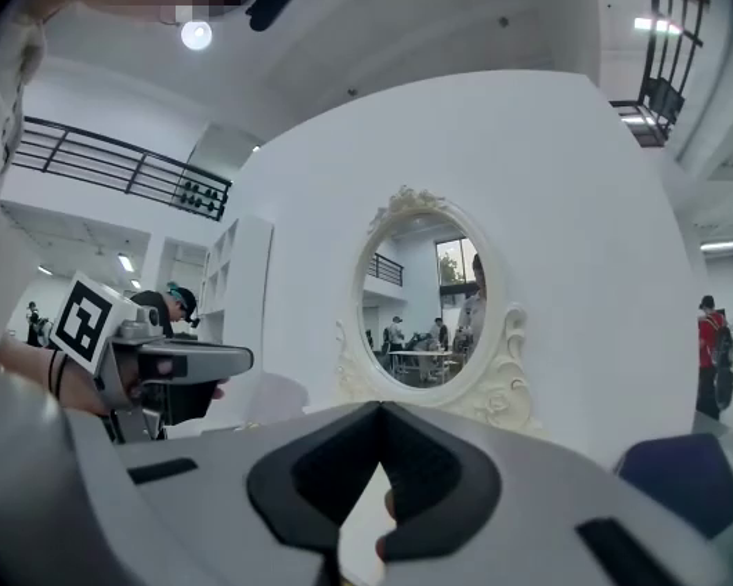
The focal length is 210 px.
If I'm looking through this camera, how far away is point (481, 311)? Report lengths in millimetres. About 507 mm
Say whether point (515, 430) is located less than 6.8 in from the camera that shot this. No
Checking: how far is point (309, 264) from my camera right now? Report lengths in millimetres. About 1042 mm
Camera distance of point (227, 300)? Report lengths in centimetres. About 117 cm
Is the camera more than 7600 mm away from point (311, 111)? No
